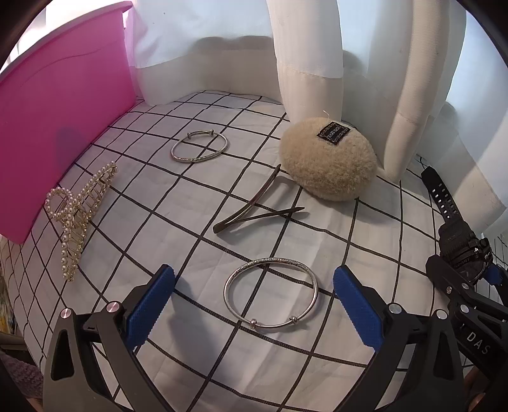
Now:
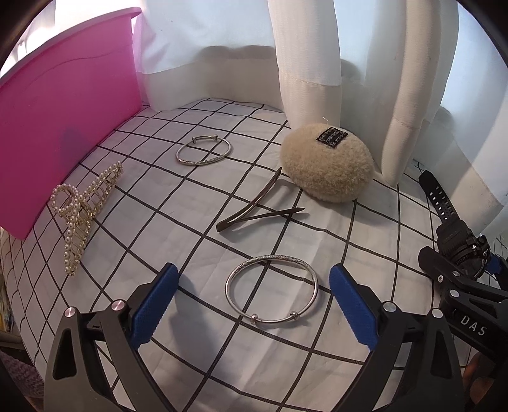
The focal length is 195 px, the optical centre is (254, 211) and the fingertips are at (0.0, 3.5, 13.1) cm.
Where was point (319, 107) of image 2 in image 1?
[319, 101]
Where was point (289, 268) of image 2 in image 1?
[289, 271]
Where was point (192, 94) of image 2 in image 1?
[188, 86]
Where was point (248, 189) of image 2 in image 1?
[246, 187]
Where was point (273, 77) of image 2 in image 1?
[271, 68]
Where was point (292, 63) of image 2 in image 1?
[291, 54]
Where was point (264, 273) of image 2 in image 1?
[263, 276]
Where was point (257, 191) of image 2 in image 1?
[255, 190]
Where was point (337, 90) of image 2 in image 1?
[338, 83]
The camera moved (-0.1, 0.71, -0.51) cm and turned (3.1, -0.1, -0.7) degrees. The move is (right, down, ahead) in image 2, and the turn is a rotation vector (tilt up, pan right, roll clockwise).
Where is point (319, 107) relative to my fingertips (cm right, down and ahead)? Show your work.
In image 1: (319, 101)
Lens distortion: too large to triangulate
Depth by eye: about 14.3 cm
Right of the camera: about 5.5 cm
Down from the camera: about -8.9 cm
From the fingertips = (right, down, depth) - fingertips = (5.5, -8.9, 14.3) - (0.0, 3.5, 13.1) = (5.5, -12.4, 1.2) cm
If I closed now, would that point be between the fingertips? no
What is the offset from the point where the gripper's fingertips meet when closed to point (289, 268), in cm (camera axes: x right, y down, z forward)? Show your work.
In image 1: (289, 271)
Lens distortion: small
With the camera's turn undone = (289, 271) rotated by (-3.1, 0.1, 0.7) degrees = (289, 283)
Disparity in y = 283 - 268 = 15 px
Pixels from centre = 283 - 211 = 72 px
Depth = (focal length * move down - pixels from centre * move ahead) / disparity = (195 * 0.71 - 72 * (-0.51)) / 15 = (138.45 - (-36.72)) / 15 = 175.17 / 15 = 11.7 cm
Right of the camera: about 2.2 cm
Down from the camera: about 3.6 cm
From the fingertips = (right, down, depth) - fingertips = (2.2, 3.6, 11.7) - (0.0, 3.5, 13.1) = (2.2, 0.1, -1.4) cm
If I closed now, would that point be between the fingertips? maybe
